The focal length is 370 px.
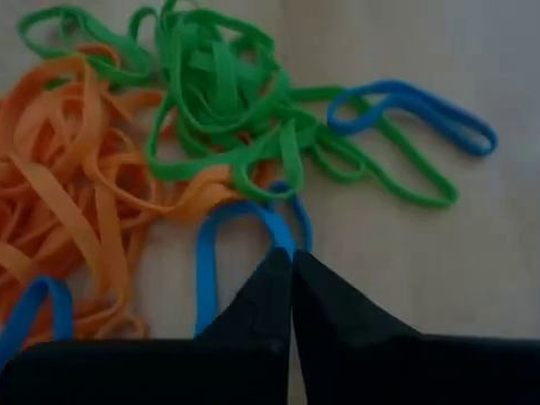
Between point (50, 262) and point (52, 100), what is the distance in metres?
0.06

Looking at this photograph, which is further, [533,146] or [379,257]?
[533,146]

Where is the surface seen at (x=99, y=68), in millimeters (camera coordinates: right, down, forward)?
(-70, -55, 146)

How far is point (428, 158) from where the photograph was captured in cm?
15.0

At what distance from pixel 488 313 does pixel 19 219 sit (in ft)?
0.51

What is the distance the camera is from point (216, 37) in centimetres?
14.8

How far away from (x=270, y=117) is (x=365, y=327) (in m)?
0.10

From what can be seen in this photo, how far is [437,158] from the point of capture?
0.492 feet

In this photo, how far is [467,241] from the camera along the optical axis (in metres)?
0.14

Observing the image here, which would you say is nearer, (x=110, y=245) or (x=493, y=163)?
(x=110, y=245)

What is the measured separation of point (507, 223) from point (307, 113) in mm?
85

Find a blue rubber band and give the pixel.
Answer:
(226, 241)

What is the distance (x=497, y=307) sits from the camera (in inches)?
4.92

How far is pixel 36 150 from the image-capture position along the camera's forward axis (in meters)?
0.12

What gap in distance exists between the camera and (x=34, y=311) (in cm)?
10.4

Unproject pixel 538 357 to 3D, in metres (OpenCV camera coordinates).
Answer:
(0.026, 0.015, 0.036)

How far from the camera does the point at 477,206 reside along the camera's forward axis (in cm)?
14.1

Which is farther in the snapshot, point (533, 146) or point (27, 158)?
point (533, 146)
